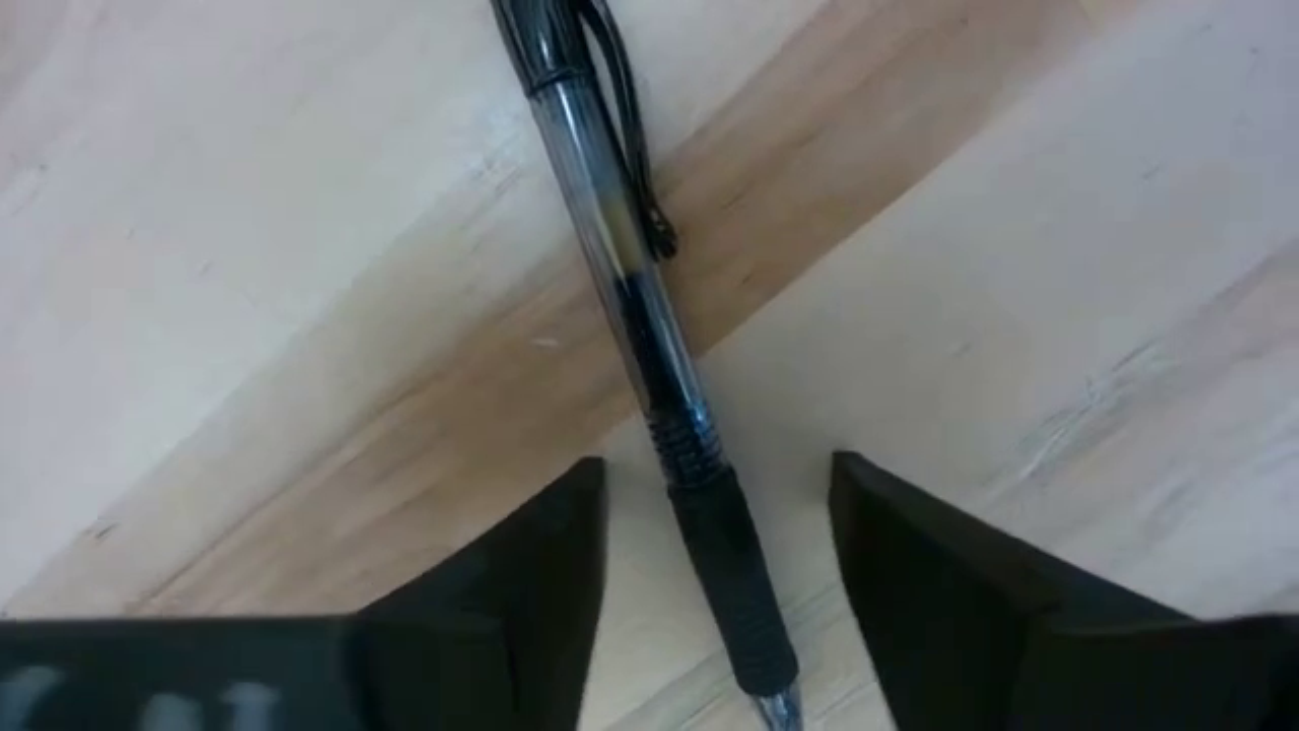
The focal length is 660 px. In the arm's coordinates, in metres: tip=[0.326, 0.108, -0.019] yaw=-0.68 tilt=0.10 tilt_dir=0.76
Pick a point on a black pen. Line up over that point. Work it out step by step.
Black pen: pixel (648, 356)
Where the gripper would land: (717, 486)
Error right in the image ≈ -0.011 m
Error up in the image ≈ 0.027 m
Image right, in the arm's axes = (cos(yaw), sin(yaw)) = (cos(-0.68), sin(-0.68)) = (0.778, -0.629)
Image up, in the arm's axes = (-sin(yaw), cos(yaw)) = (0.629, 0.778)
Move = error right × image right + error up × image up = -0.011 × (0.778, -0.629) + 0.027 × (0.629, 0.778) = (0.008, 0.028) m
Target = tip + move = (0.326, 0.108) + (0.008, 0.028) = (0.334, 0.136) m
Length of the move = √(0.008² + 0.028²) = 0.029 m
Lined up before moving (within 0.02 m)? 0.029 ≥ 0.02, so no
